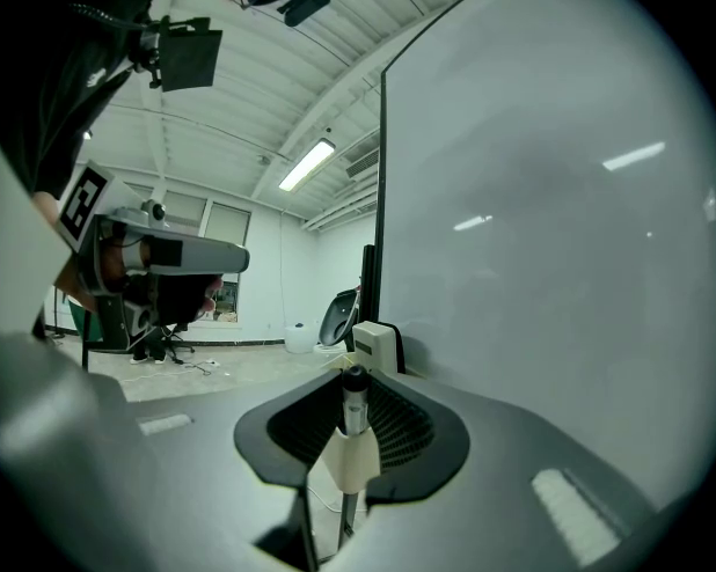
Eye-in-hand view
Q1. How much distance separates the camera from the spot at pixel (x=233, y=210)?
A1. 3004 millimeters.

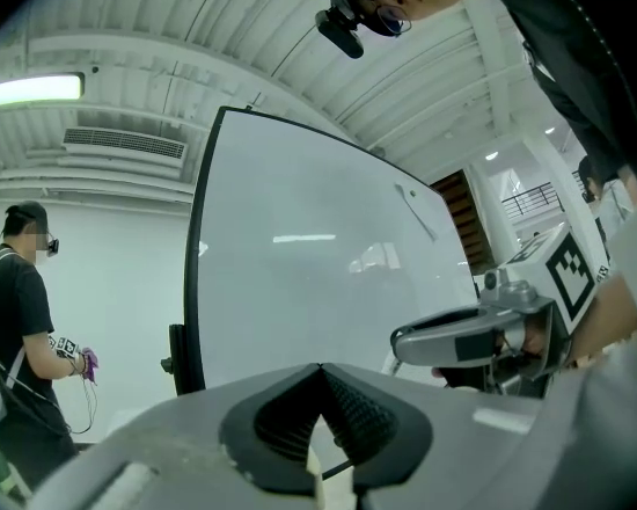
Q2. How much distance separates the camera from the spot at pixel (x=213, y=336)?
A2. 208 millimeters.

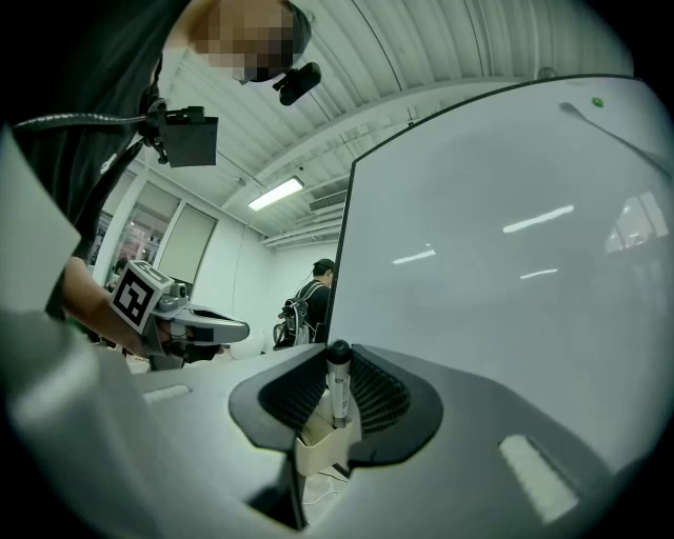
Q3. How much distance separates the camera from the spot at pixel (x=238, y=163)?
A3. 1897 millimeters.

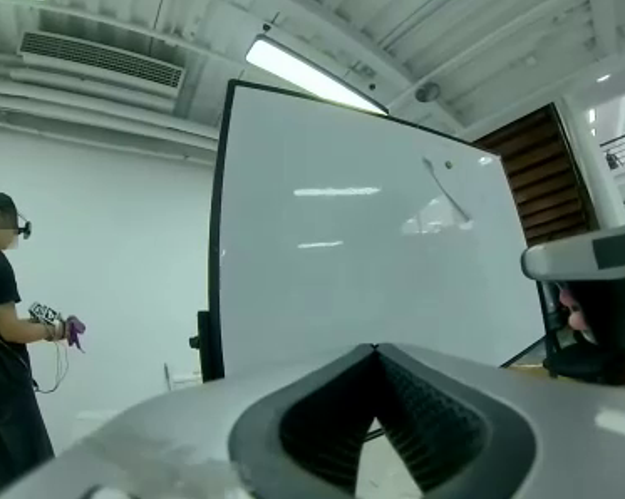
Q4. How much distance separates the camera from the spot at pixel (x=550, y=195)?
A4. 2185 millimeters.

